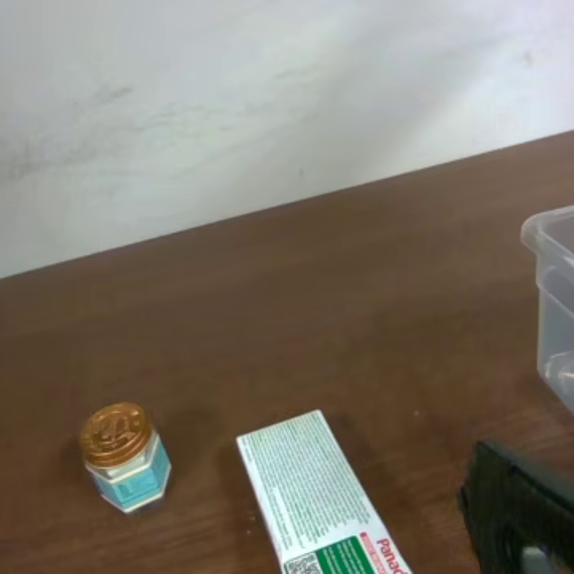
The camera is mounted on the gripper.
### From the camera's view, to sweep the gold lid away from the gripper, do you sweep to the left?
yes

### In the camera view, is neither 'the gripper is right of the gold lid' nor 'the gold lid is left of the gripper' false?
yes

